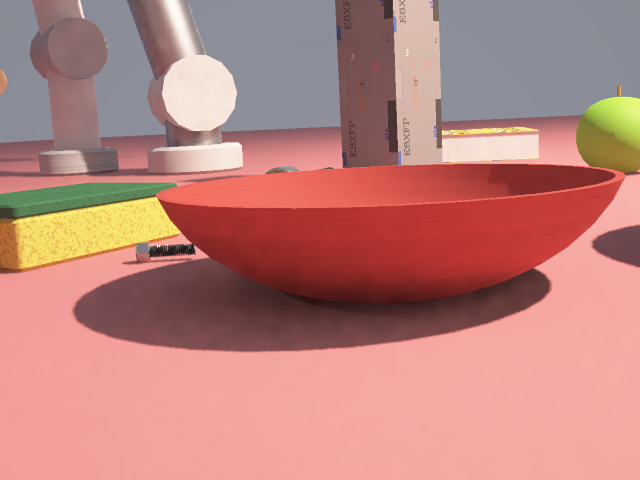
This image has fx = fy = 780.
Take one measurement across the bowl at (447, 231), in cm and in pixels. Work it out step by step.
Physical size ≈ 12.8 cm
Edges: (190, 241), (589, 227)
Size in pixels = √((589 - 190)² + (241 - 227)²) = 399 px
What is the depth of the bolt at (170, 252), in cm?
35.1
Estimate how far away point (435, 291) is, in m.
0.24
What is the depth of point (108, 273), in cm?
33.7
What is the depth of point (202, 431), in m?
0.16
